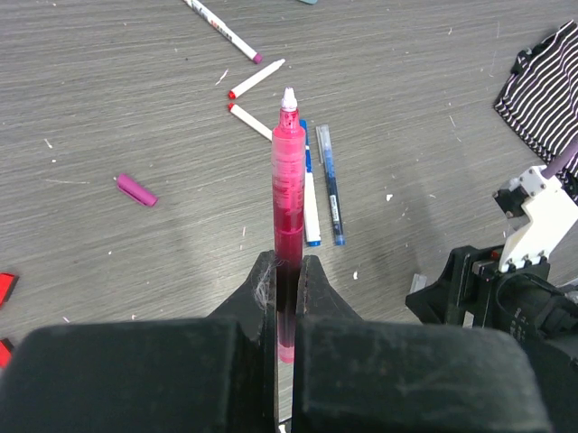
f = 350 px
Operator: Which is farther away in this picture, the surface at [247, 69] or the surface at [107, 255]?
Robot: the surface at [247, 69]
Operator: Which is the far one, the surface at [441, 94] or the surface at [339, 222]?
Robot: the surface at [441, 94]
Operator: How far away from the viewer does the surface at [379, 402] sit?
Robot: 1.2 in
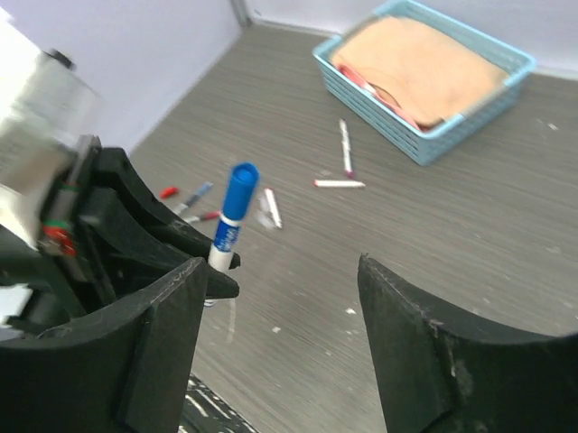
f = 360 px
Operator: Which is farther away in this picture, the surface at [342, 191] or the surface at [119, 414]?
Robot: the surface at [342, 191]
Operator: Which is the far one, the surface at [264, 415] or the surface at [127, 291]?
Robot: the surface at [264, 415]
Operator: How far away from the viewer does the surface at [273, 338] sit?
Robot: 19.4 in
